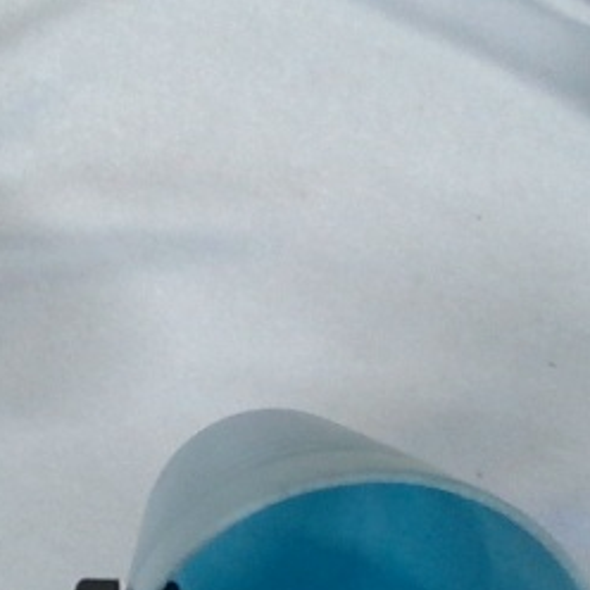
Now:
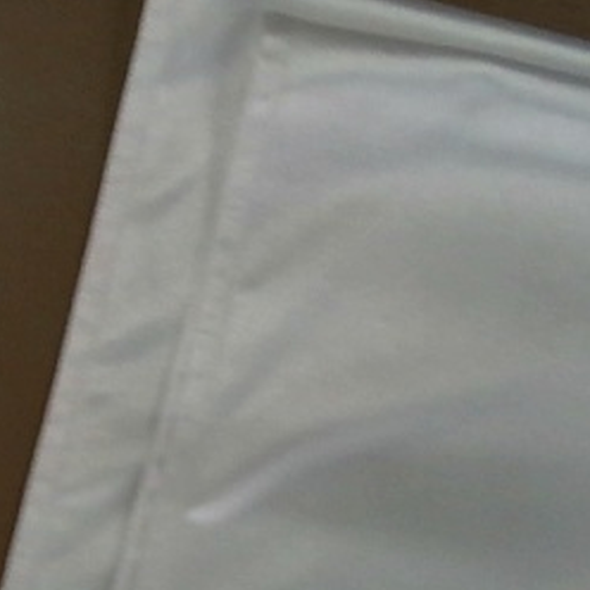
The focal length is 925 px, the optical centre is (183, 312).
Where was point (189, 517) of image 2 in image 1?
out of view
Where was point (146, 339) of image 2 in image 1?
out of view
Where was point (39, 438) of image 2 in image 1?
out of view
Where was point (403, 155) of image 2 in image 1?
out of view
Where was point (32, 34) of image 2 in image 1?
out of view
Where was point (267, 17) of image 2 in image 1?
out of view
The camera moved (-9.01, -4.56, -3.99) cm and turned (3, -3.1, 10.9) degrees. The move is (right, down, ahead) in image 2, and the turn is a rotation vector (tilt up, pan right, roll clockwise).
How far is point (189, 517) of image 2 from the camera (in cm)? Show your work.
In image 1: out of view, so can't triangulate
Depth ~ 35.8 cm
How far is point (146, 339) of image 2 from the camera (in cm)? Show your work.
In image 1: out of view, so can't triangulate
Depth ~ 34.6 cm
